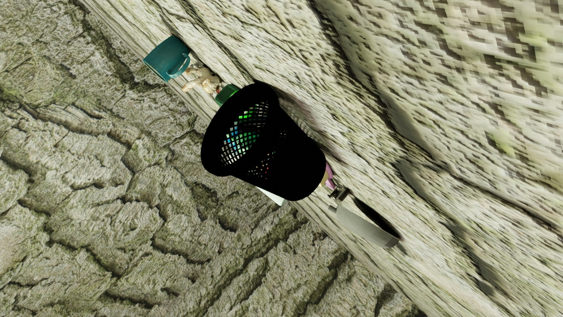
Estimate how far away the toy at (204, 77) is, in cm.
116.7
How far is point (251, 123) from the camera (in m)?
0.976
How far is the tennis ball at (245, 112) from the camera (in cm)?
92.1
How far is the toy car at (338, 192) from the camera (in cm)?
104.0
